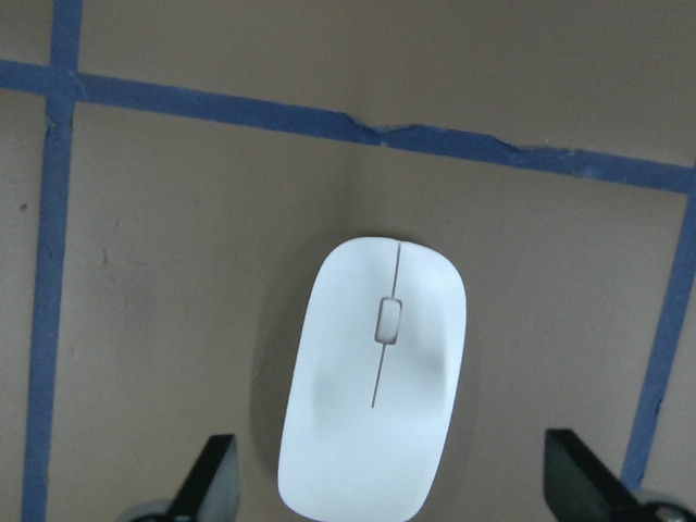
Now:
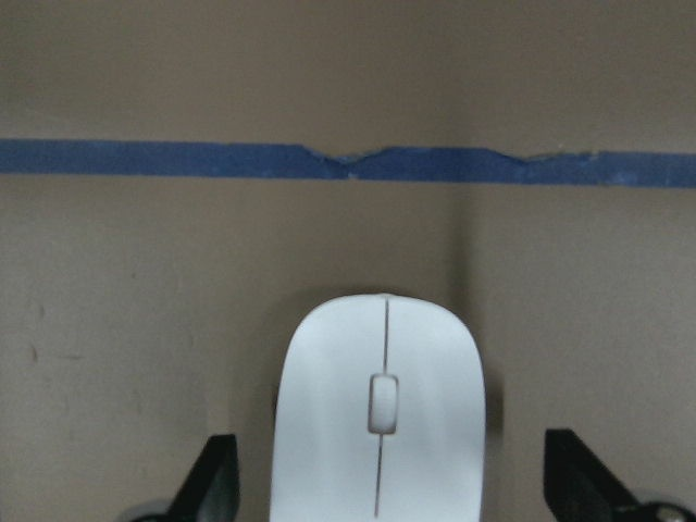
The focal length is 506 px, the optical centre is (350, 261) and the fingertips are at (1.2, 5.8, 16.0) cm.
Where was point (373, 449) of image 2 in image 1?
[376, 353]
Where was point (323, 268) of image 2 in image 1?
[351, 213]
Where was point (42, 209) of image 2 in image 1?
[129, 138]
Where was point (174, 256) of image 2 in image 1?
[232, 189]
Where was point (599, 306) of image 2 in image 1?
[561, 269]
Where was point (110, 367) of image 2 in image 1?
[167, 274]
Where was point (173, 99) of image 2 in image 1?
[248, 63]
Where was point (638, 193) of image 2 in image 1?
[601, 185]
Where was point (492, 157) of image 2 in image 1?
[493, 142]
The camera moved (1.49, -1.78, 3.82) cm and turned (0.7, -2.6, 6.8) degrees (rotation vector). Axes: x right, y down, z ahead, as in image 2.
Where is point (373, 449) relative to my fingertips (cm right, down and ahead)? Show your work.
Same point in image 1: (376, 353)
Lens distortion: small
With the camera's turn undone = (376, 353) rotated by (-0.7, 2.6, -6.8) degrees = (410, 355)
Disparity in y = 355 - 449 = -94 px
Pixels from centre = 355 - 261 = 94 px
Depth = (focal length × move down - pixels from centre × move ahead) / disparity = (506 × (-1.78) - 94 × 3.82) / (-94) = (-900.68 - 359.08) / (-94) = -1259.76 / (-94) = 13.4 cm
Right of the camera = (x - centre x) × depth / focal length = (373 - 350) × 13.4 / 506 = 0.6 cm
Down from the camera = (y - centre y) × depth / focal length = (449 - 261) × 13.4 / 506 = 5.0 cm
From the fingertips = (right, down, depth) - fingertips = (0.6, 5.0, 13.4) - (1.2, 5.8, 16.0) = (-0.6, -0.8, -2.6) cm
If I closed now, would that point be between the fingertips? maybe
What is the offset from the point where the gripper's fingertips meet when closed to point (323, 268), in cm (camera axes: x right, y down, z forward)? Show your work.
Same point in image 1: (351, 213)
Lens distortion: small
With the camera's turn undone = (351, 213) rotated by (-0.7, 2.6, -6.8) degrees = (369, 218)
Disparity in y = 218 - 268 = -50 px
Pixels from centre = 218 - 261 = -43 px
Depth = (focal length × move down - pixels from centre × move ahead) / disparity = (506 × (-1.78) - (-43) × 3.82) / (-50) = (-900.68 - (-164.26)) / (-50) = -736.42 / (-50) = 14.7 cm
Right of the camera = (x - centre x) × depth / focal length = (323 - 350) × 14.7 / 506 = -0.8 cm
Down from the camera = (y - centre y) × depth / focal length = (268 - 261) × 14.7 / 506 = 0.2 cm
From the fingertips = (right, down, depth) - fingertips = (-0.8, 0.2, 14.7) - (1.2, 5.8, 16.0) = (-2.0, -5.6, -1.3) cm
If I closed now, would that point be between the fingertips? no
